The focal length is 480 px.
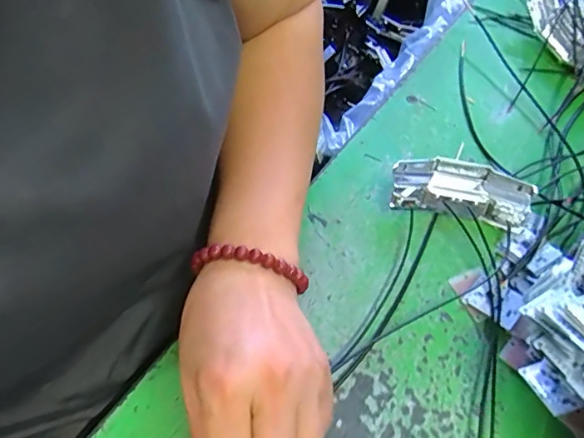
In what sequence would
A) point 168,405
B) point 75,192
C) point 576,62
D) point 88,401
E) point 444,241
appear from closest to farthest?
point 75,192, point 168,405, point 88,401, point 444,241, point 576,62

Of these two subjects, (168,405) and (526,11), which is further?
(526,11)

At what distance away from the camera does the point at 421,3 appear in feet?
2.654

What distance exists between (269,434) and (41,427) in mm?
169

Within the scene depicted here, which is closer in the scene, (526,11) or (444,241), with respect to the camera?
(444,241)

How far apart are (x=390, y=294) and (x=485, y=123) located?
0.596ft

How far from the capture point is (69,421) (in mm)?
294

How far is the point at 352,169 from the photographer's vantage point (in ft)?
1.197

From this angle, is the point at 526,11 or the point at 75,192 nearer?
the point at 75,192

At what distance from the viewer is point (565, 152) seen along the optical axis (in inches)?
14.64

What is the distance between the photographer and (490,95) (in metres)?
0.424

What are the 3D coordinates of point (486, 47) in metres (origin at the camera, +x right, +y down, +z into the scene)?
(0.179, -0.158, 0.440)

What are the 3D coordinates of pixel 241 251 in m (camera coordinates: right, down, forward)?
(-0.027, 0.017, 0.257)

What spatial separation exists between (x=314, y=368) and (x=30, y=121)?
0.527 feet

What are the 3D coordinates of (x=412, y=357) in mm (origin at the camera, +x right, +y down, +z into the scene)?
(71, 82, 284)

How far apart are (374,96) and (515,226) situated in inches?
7.32

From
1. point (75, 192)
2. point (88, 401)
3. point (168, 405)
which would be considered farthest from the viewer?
point (88, 401)

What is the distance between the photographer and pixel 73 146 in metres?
0.191

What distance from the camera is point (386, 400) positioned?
270 mm

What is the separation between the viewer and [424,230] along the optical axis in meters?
0.331

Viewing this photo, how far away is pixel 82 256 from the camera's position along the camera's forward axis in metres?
0.217

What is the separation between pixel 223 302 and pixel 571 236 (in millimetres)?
234

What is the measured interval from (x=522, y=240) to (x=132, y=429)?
0.903 feet
